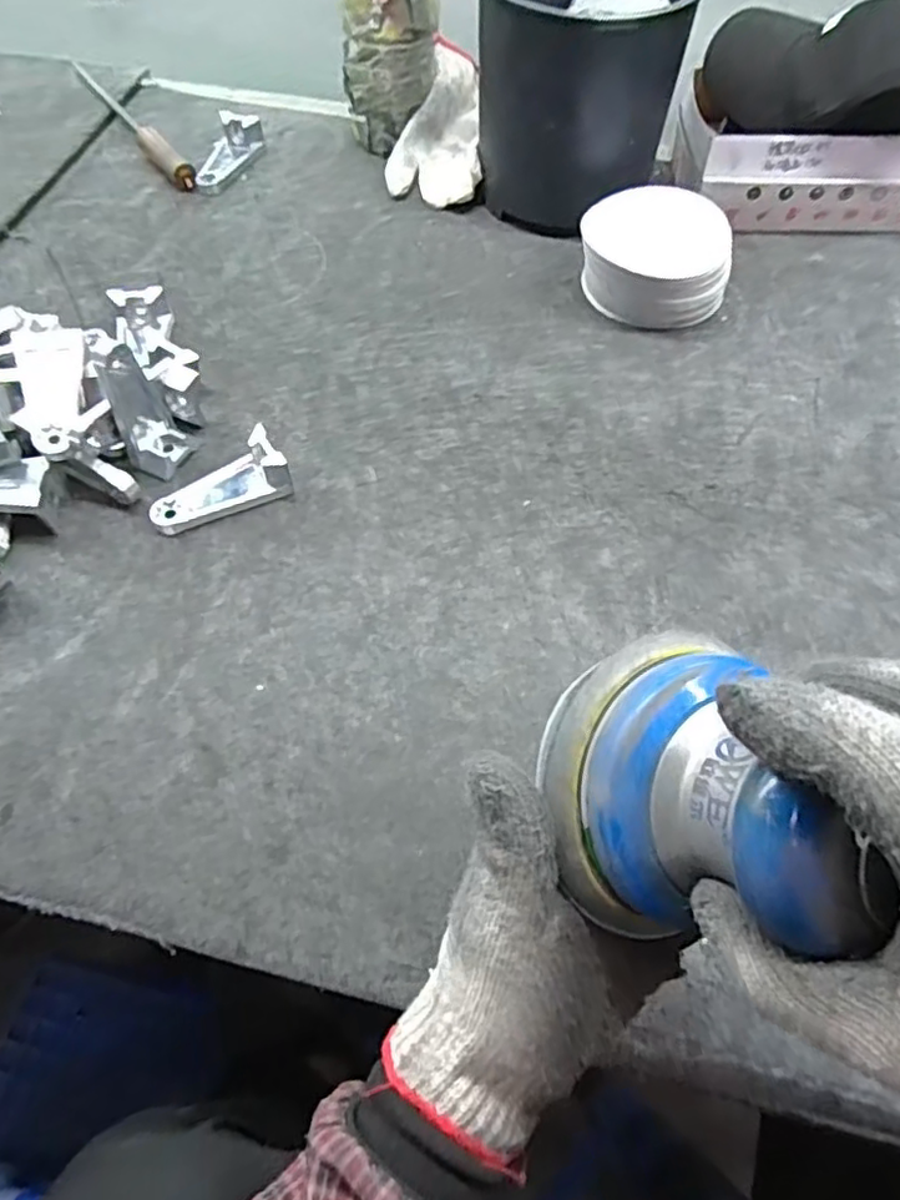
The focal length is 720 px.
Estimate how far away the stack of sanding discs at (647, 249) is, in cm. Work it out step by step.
Edge pixels: (582, 258), (732, 258)
Actual size ≈ 12.7 cm
Size in pixels = 732 - 582 = 150 px
Distance from the camera = focal length * actual size / size in pixels = 720 * 12.7 / 150 = 61.0 cm
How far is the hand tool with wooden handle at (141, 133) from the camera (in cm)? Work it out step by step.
Edge pixels: (70, 63), (195, 188)
Actual size ≈ 18.7 cm
Size in pixels = sqrt((195 - 70)^2 + (188 - 63)^2) = 177 px
Distance from the camera = focal length * actual size / size in pixels = 720 * 18.7 / 177 = 76.1 cm
